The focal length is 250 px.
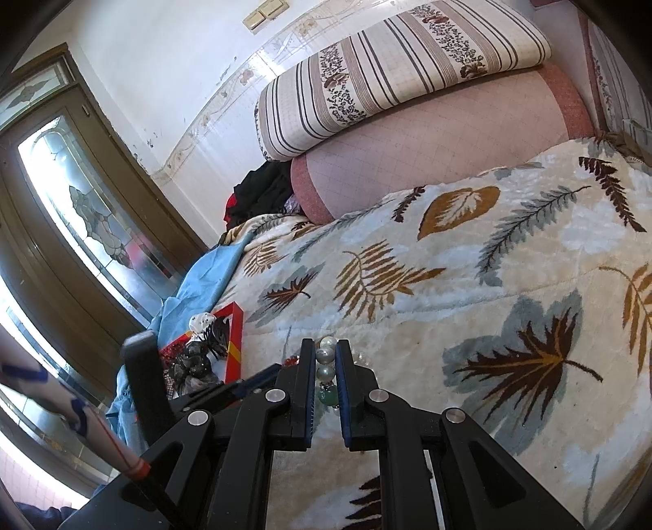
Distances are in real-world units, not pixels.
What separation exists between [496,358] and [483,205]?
24.6 centimetres

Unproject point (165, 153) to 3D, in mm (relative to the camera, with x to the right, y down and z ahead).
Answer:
(-854, -699, 1038)

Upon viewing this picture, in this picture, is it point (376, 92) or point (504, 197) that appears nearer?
point (504, 197)

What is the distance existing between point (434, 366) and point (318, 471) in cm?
14.1

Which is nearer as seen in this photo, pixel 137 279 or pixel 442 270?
pixel 442 270

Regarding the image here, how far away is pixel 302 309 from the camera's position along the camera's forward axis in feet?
1.20

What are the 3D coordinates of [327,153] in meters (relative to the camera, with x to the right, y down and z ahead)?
(0.013, -0.303, 0.543)

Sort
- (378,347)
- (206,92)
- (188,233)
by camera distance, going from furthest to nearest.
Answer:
(188,233) > (206,92) > (378,347)

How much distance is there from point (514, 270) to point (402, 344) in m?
0.15

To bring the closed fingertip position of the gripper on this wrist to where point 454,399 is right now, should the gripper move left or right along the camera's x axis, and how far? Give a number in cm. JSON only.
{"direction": "right", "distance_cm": 10.6}

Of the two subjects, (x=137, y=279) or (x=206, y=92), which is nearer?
(x=206, y=92)

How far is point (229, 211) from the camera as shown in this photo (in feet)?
3.38

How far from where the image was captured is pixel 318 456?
189 mm

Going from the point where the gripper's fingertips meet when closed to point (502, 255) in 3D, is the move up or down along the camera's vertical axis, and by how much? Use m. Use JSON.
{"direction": "up", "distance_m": 0.066}

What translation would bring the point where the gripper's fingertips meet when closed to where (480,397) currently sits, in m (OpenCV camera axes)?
(0.123, 0.054, 0.023)

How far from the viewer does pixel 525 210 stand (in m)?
0.24

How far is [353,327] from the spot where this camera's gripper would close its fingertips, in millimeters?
168

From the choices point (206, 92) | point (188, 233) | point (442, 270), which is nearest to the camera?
point (442, 270)

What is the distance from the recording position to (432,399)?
0.18m

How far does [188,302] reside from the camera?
0.69m

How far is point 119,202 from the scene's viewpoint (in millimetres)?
941

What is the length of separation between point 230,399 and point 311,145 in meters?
0.55

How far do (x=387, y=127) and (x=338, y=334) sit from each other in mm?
428

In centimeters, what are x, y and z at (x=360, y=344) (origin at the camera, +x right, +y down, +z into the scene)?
(4.3, 7.0, 26.7)

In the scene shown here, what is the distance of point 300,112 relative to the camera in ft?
1.55

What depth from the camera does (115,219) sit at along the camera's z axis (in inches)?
36.39

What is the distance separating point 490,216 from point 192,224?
1416 millimetres
